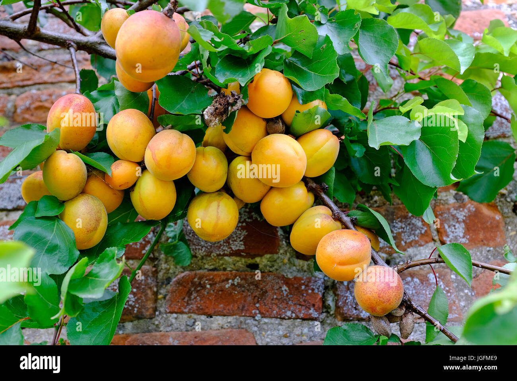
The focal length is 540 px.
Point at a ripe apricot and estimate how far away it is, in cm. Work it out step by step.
Pixel: (148, 45)
Edge pixels: (142, 82), (154, 10)
Size in the image = sqrt((154 - 142)**2 + (82 - 10)**2) = 73 px
Actual size ~ 6.3 cm
Depth = focal length * actual size / size in the image = 540 * 6.3 / 73 = 46.6 cm
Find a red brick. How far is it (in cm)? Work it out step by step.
Pixel: (246, 294)
Edge pixels: (170, 292), (322, 298)
Size in the image = sqrt((322 - 170)**2 + (298 - 292)**2) = 152 px
Actual size ~ 19.7 cm
Depth = focal length * actual size / size in the image = 540 * 19.7 / 152 = 70.0 cm
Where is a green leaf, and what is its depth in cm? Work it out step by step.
Pixel: (98, 319)
Edge pixels: (72, 345), (130, 287)
Size in the image = sqrt((130 - 72)**2 + (345 - 287)**2) = 82 px
Actual size ~ 8.1 cm
Depth = focal length * actual size / size in the image = 540 * 8.1 / 82 = 53.3 cm
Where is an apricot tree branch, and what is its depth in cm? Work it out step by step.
Pixel: (375, 254)
Edge pixels: (306, 178), (452, 341)
Size in the image = sqrt((452 - 306)**2 + (341 - 178)**2) = 219 px
Actual size ~ 23.0 cm
Depth = focal length * actual size / size in the image = 540 * 23.0 / 219 = 56.7 cm
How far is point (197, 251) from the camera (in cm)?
72.4
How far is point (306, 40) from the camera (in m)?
0.535
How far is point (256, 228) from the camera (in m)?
0.721
